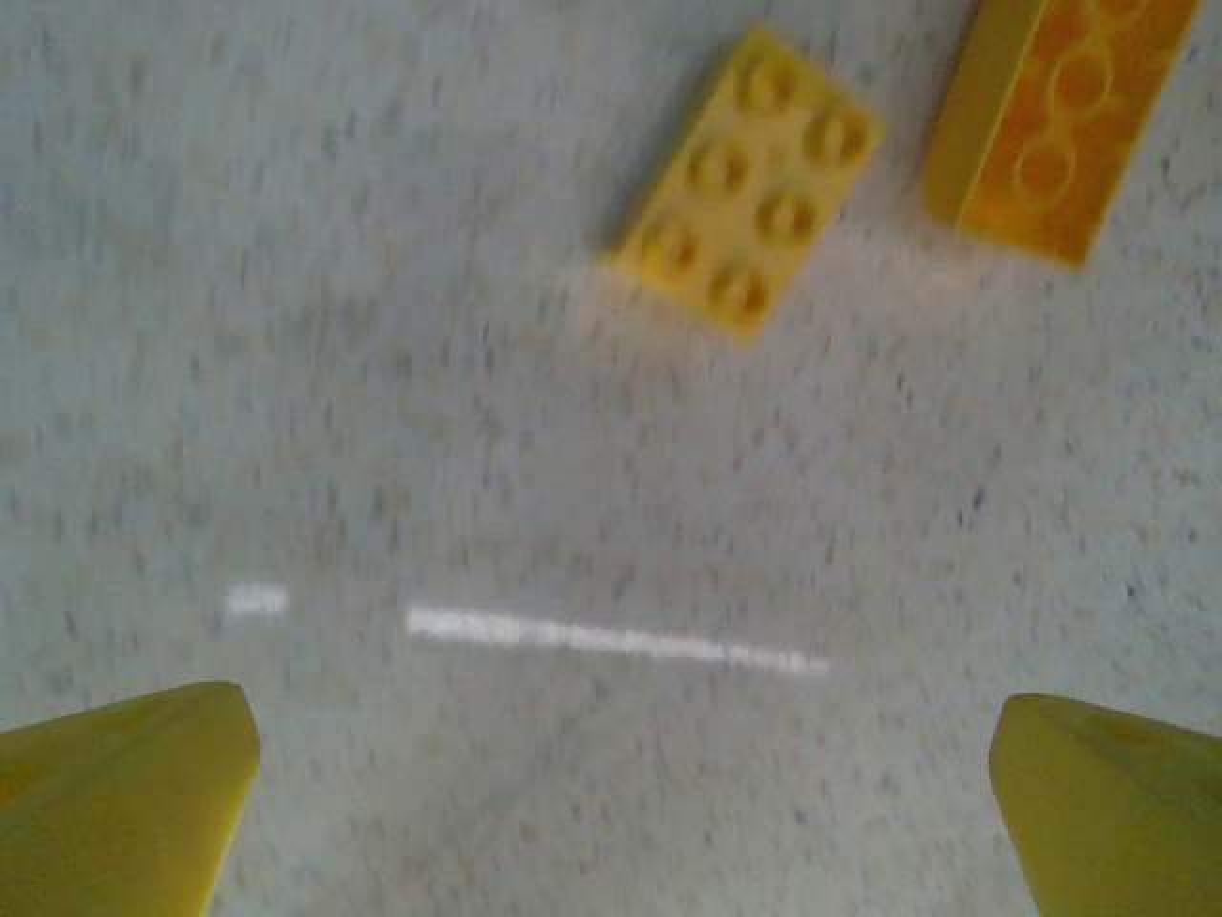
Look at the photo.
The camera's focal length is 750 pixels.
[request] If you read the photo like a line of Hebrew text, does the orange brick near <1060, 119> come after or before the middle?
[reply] before
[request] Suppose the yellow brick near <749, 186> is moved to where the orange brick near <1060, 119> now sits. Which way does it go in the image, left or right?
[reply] right
